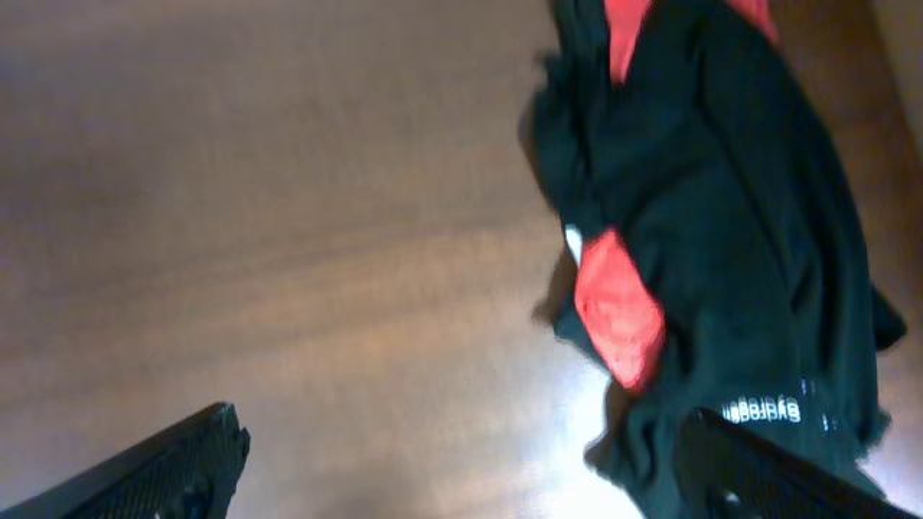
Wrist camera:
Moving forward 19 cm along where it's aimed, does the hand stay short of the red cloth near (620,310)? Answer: Yes
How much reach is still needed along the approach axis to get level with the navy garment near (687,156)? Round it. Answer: Approximately 35 cm
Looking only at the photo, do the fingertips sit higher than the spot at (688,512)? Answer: Yes
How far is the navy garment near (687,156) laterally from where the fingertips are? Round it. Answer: Right: 20 cm
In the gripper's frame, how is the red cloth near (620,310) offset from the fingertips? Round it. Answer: Right: 15 cm, down: 15 cm, forward: 29 cm
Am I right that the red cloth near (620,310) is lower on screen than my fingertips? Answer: No
